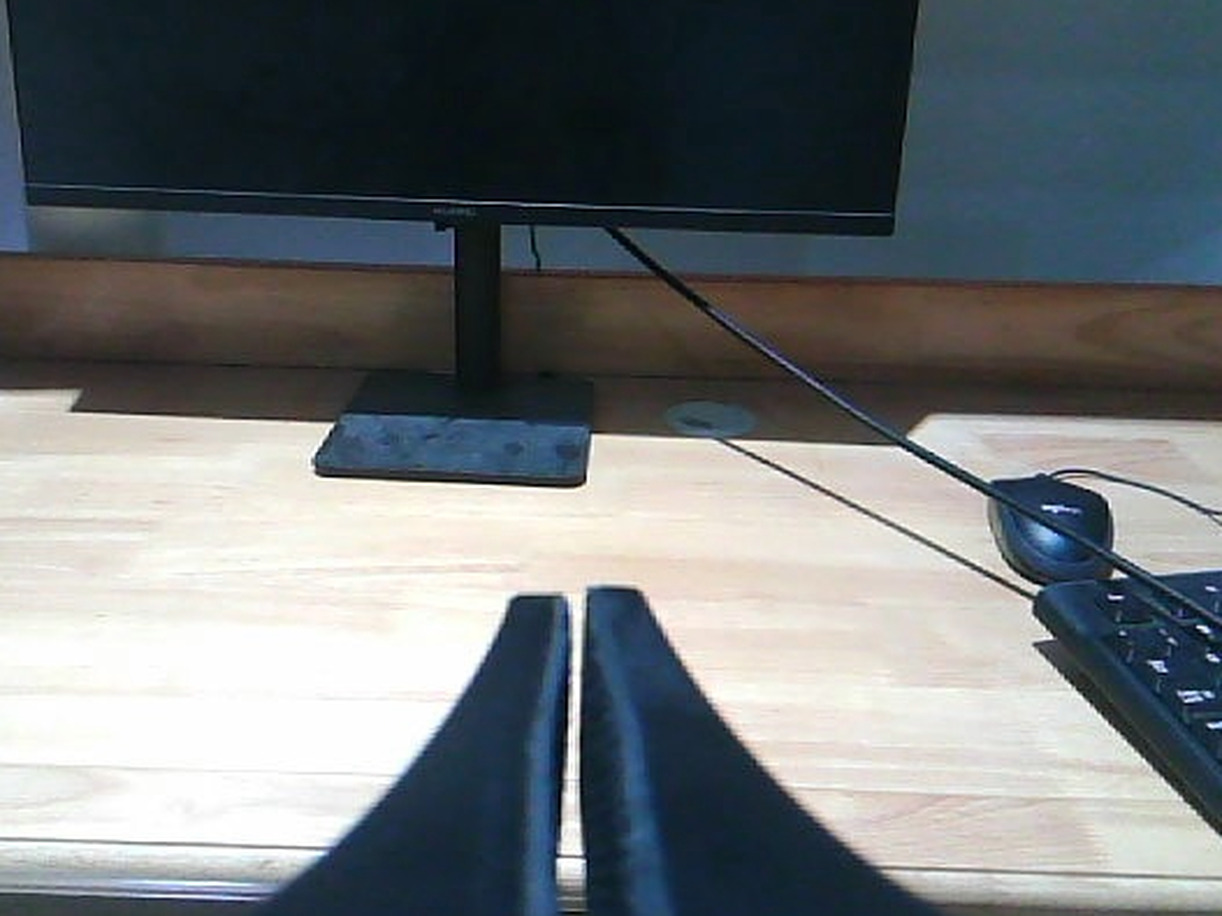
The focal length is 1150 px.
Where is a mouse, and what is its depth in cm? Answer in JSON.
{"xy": [1051, 525], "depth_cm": 57.6}
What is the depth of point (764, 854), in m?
0.071
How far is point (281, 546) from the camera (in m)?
0.634
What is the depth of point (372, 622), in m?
0.566
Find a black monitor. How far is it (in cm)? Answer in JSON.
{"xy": [462, 42], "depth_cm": 67.5}
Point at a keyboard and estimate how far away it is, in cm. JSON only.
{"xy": [1213, 680], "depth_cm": 49.0}
